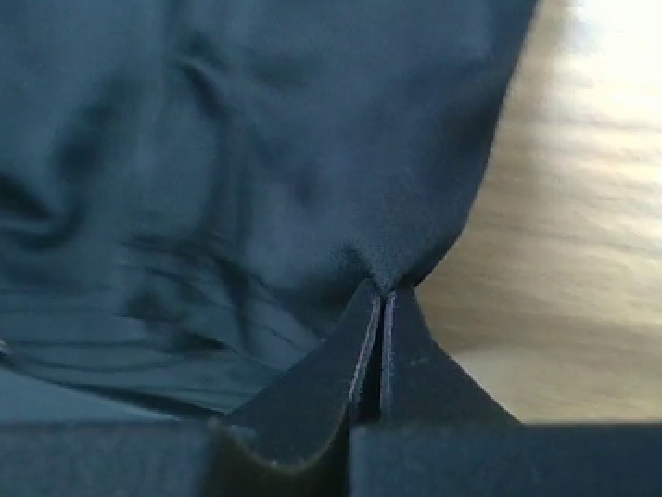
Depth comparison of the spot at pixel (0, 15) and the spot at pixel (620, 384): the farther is the spot at pixel (0, 15).
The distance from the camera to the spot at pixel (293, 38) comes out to 7.3 inches.
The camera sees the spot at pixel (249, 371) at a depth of 8.4 inches.
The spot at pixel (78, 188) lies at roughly 8.7 inches from the camera.
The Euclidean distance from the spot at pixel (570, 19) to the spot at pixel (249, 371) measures 5.1 inches.
